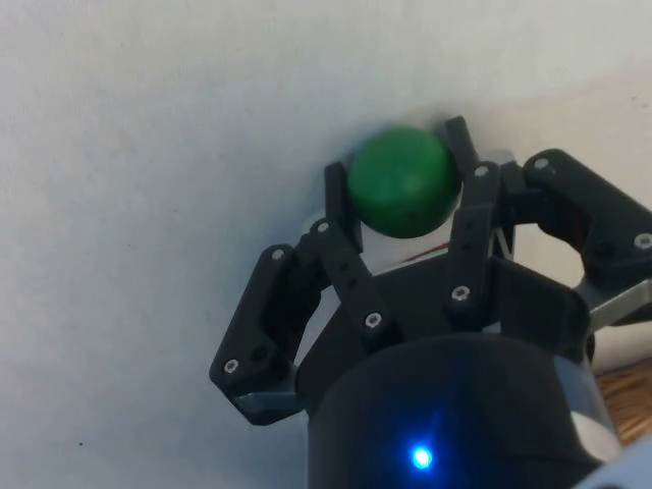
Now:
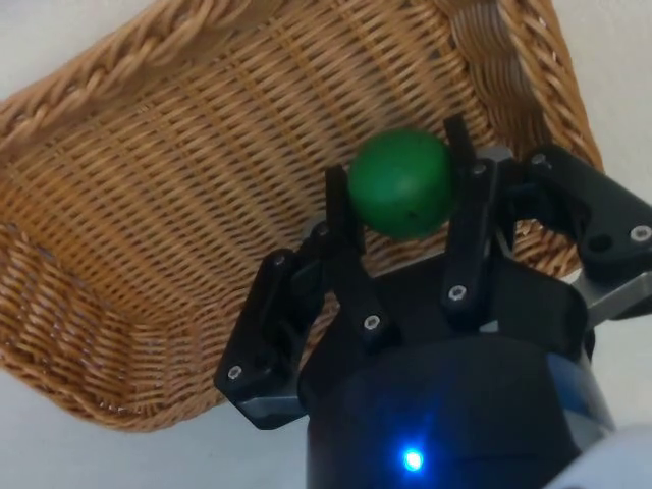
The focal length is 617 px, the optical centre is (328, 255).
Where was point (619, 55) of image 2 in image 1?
out of view
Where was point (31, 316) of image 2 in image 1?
out of view
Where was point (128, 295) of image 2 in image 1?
out of view
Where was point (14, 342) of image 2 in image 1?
out of view
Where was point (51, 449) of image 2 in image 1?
out of view
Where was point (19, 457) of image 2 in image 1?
out of view
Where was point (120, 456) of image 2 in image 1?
out of view
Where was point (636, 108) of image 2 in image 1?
out of view
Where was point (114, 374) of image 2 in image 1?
out of view
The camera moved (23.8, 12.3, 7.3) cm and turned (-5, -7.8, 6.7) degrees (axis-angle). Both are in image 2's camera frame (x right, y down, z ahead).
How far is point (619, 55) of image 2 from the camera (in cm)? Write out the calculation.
Match in image 1: out of view, so can't triangulate
Depth by eye ≈ 28.6 cm
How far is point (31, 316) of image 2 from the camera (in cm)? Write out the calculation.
Match in image 1: out of view, so can't triangulate
Depth by eye ≈ 33.0 cm
